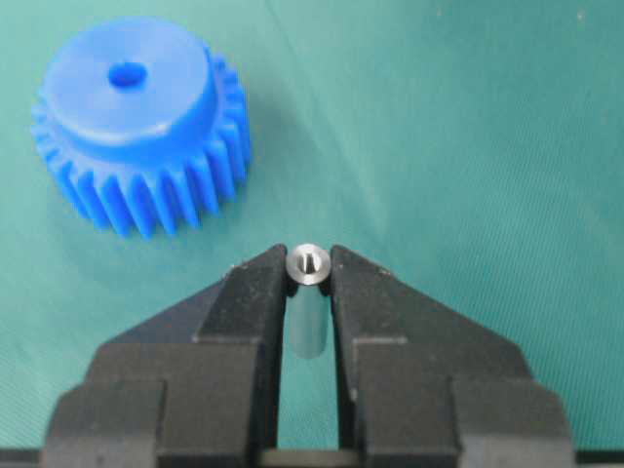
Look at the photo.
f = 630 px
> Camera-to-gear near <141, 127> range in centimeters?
Looks like 22 centimeters.
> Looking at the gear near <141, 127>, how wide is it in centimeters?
8 centimeters wide.
